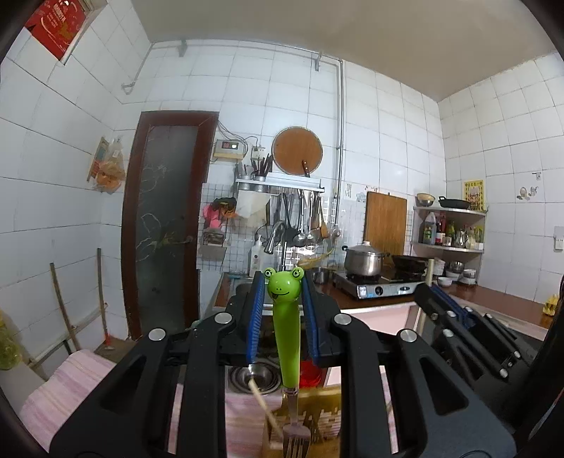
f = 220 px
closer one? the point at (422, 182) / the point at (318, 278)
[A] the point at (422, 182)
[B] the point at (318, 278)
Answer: B
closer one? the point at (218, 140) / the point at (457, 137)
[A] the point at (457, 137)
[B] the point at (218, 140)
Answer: B
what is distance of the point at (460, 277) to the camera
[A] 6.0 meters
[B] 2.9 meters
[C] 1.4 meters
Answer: C
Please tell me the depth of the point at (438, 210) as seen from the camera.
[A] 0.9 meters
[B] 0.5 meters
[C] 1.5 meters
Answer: C
